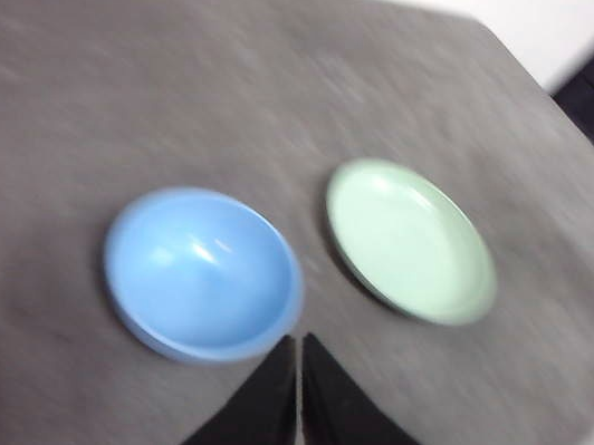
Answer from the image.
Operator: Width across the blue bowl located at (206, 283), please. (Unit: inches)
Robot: 5.6 inches
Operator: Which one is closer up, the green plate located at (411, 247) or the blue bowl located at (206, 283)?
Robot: The blue bowl
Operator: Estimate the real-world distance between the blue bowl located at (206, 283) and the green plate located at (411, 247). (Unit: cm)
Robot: 24.9 centimetres
